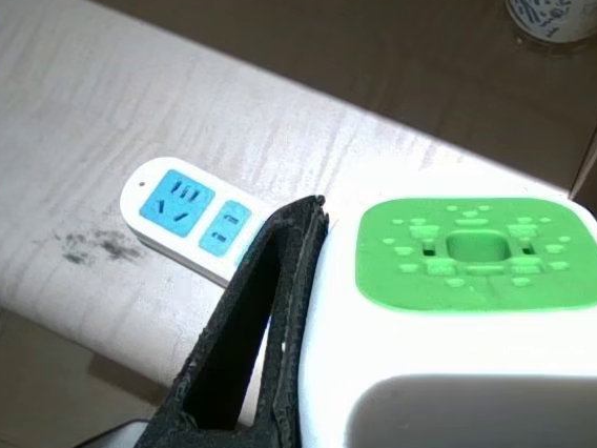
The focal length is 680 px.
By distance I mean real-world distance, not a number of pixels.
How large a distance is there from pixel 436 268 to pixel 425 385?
0.018 meters

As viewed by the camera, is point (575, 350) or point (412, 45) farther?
point (412, 45)

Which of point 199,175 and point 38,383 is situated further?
point 38,383

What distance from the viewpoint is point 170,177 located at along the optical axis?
434mm

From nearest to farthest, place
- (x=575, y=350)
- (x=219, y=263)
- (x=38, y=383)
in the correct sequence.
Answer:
1. (x=575, y=350)
2. (x=219, y=263)
3. (x=38, y=383)

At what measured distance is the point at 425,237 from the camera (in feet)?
0.299

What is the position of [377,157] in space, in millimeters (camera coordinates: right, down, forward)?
(52, -43, 439)

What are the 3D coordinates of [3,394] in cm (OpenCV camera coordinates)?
(-47.5, 28.2, 119.3)

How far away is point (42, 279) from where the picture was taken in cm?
45.2

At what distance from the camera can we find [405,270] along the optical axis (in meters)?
0.086

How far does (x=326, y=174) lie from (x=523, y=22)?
0.160 m

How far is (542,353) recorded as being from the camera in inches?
2.83

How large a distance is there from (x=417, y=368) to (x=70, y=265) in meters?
0.408

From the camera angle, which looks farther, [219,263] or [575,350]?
[219,263]

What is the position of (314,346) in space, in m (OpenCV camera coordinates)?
(0.002, 0.015, 0.082)

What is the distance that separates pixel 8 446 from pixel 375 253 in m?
1.216

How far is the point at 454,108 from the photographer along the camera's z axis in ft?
1.453

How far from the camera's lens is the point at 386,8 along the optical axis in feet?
1.584

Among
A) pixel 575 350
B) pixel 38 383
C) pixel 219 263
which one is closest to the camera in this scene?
pixel 575 350

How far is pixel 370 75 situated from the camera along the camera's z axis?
46.4 cm

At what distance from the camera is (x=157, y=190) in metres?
0.431

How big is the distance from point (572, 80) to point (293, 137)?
0.189 metres

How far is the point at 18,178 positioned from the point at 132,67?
0.106 meters
